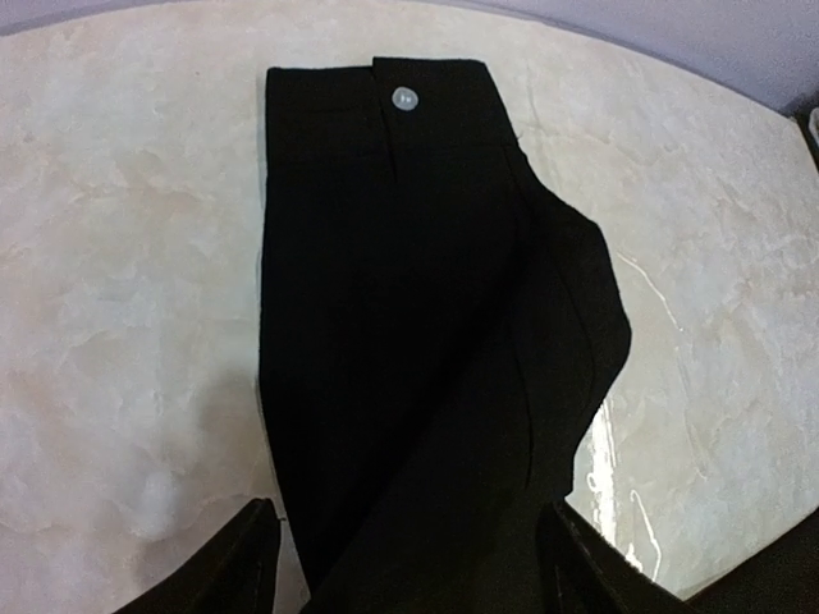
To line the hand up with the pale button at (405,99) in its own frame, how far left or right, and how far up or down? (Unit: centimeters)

0.1 cm left, 9.3 cm up

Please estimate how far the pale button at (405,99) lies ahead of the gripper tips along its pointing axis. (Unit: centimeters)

14.0 cm

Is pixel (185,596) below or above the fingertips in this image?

below

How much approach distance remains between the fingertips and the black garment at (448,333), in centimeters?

7.7 cm

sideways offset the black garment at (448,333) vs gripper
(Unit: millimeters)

15 mm right

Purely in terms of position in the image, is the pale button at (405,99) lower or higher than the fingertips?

higher

